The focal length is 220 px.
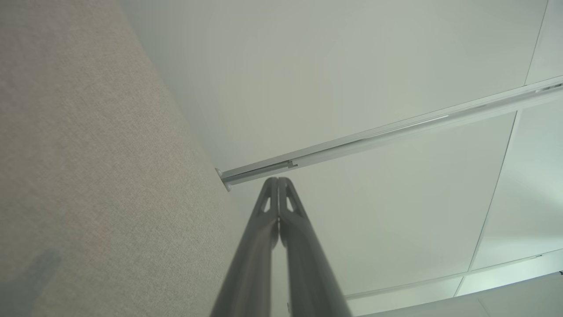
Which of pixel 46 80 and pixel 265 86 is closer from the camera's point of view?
pixel 46 80

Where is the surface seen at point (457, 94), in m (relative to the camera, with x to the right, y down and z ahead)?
(0.484, -0.164, 0.576)

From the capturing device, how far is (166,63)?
533 millimetres

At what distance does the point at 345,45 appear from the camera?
519mm

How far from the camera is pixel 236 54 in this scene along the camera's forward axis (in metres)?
0.526

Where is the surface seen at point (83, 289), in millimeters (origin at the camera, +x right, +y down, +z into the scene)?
(-133, 92, 140)

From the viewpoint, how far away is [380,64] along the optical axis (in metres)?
0.540

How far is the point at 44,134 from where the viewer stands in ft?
0.464

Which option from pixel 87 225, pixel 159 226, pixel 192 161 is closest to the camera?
pixel 87 225

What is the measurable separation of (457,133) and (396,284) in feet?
2.858

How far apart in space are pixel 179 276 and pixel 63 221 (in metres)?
0.127

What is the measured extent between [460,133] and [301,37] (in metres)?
0.568

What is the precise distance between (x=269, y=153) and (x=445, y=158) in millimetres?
582

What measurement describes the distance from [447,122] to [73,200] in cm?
78.9

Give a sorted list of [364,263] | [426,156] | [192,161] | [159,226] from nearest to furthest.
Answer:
[159,226]
[192,161]
[426,156]
[364,263]

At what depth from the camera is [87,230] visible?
0.502 feet

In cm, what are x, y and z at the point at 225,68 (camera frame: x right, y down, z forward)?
(-13.8, -21.5, 54.3)

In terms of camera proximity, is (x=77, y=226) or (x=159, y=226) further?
(x=159, y=226)

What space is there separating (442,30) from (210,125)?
0.641 m

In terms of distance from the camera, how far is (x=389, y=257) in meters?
0.981

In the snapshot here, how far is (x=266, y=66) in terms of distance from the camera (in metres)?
0.543

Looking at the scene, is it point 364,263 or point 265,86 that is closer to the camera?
point 265,86

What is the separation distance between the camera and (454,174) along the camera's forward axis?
0.734 m
